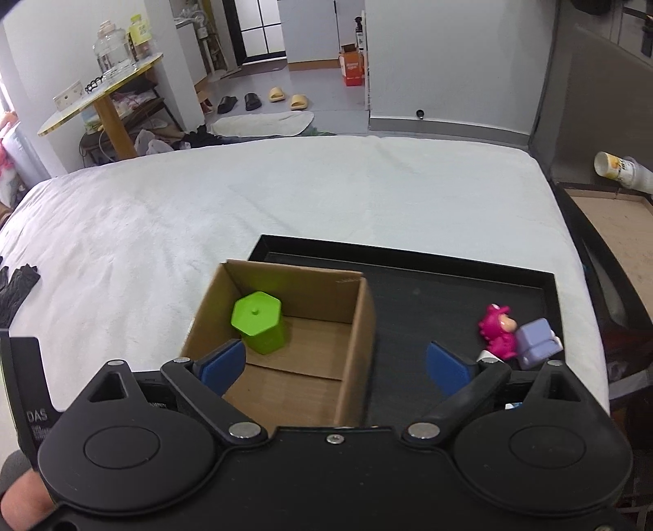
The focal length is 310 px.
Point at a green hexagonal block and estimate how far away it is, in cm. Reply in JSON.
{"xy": [258, 322], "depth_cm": 29.2}
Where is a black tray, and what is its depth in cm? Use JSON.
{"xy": [449, 294], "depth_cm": 35.5}
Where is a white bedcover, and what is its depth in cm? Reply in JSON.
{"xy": [244, 204], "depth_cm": 50.0}
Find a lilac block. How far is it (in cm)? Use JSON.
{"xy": [538, 341], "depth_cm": 26.5}
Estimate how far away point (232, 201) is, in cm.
51.0
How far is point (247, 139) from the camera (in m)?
1.469
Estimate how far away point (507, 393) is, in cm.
7.6
